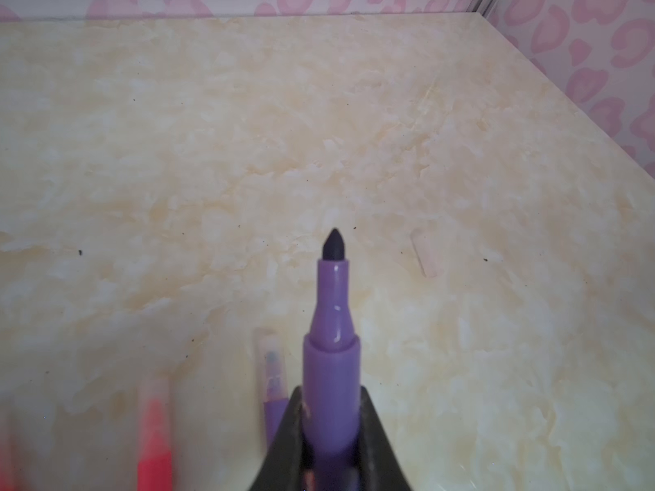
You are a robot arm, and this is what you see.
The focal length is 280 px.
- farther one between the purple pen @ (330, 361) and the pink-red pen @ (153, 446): pink-red pen
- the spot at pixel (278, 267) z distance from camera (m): 0.21
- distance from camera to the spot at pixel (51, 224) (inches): 7
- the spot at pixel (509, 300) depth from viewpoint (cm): 25
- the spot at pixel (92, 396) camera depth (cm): 15
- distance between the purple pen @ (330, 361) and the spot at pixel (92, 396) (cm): 17
